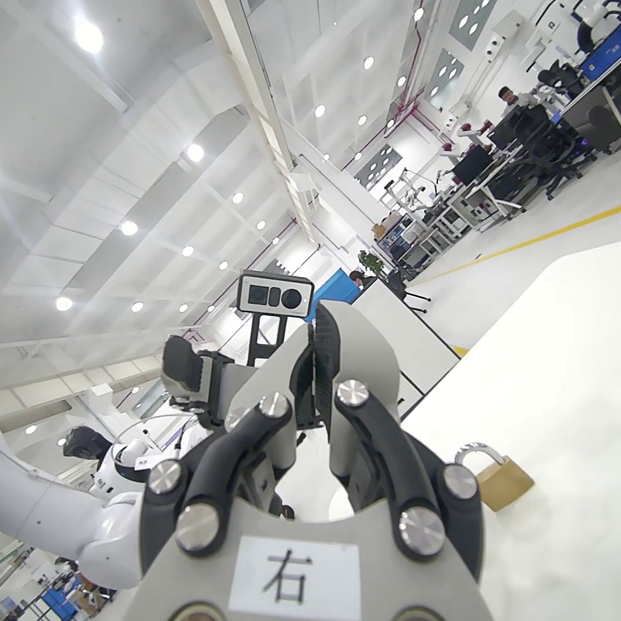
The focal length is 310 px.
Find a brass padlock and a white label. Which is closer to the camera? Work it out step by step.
Brass padlock: at (504, 482), depth: about 26.7 cm
White label: at (280, 578), depth: about 5.6 cm
Comparison: 5.6 < 26.7
Closer to the camera: white label
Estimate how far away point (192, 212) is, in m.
5.330
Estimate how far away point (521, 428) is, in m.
0.325
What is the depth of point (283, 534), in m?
0.063
